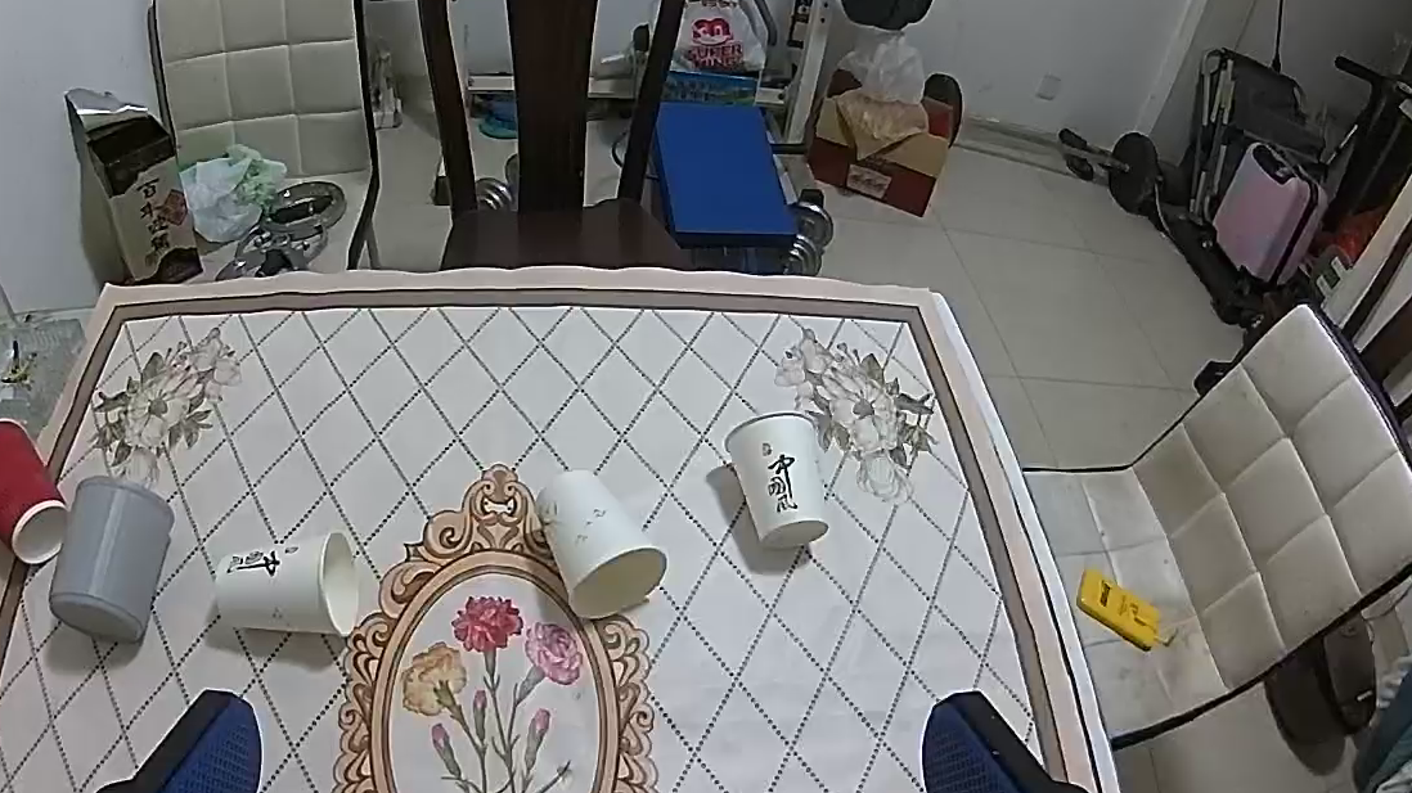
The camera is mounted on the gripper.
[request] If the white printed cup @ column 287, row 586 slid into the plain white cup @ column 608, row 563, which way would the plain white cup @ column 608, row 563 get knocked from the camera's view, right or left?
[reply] right
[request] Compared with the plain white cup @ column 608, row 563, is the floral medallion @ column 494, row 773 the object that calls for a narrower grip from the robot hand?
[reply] no
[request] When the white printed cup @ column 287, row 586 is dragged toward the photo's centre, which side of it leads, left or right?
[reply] right
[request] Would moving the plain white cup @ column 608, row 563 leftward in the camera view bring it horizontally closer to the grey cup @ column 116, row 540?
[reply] yes
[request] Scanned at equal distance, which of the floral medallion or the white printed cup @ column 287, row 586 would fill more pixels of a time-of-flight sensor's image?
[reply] the floral medallion
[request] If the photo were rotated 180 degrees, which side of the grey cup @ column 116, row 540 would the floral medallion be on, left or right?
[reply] left
